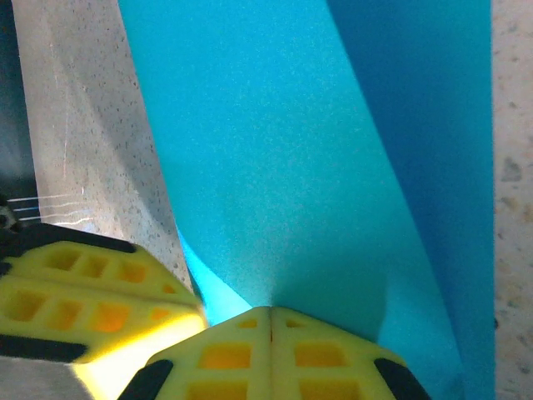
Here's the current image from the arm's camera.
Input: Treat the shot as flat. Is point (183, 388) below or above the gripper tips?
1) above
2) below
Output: 2)
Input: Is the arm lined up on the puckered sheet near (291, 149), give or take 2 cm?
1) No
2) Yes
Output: 1)
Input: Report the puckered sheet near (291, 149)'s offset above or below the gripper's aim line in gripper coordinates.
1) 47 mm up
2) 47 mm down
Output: 1)
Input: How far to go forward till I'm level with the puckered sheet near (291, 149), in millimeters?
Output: 14 mm.
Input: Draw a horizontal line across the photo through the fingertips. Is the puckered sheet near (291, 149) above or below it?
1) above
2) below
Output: 1)
